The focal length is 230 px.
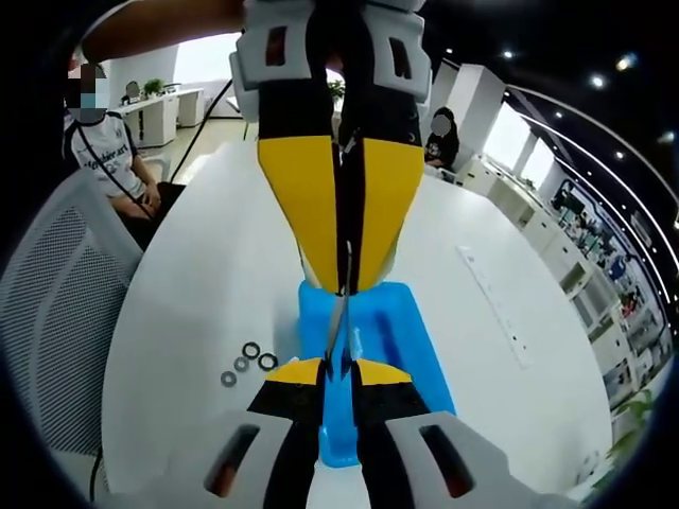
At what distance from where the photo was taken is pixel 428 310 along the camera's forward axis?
30.0 cm

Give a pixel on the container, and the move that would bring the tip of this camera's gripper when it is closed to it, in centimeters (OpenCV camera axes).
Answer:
(402, 332), offset (6.3, 2.0, 10.8)

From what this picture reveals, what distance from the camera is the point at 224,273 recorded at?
249mm

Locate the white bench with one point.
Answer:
[192, 266]

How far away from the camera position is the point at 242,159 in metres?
0.49

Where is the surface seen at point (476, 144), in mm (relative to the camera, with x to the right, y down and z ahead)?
(2614, -2218, 3369)

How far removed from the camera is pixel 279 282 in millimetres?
265

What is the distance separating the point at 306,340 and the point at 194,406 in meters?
0.13

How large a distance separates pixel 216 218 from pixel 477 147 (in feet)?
15.50

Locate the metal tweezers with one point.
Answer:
(337, 319)

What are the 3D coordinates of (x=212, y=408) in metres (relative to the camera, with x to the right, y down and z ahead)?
(-0.114, 0.133, 0.140)

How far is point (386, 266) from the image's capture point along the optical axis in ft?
0.23

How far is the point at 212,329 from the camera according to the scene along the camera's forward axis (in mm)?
196

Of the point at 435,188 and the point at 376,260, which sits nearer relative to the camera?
the point at 376,260

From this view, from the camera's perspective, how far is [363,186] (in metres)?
0.06

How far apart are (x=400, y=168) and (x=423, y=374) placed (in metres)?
0.20

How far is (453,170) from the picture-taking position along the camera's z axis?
196.2 cm

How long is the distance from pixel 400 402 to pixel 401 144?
0.286 ft

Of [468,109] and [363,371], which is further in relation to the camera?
[468,109]

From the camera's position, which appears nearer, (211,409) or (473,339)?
(211,409)
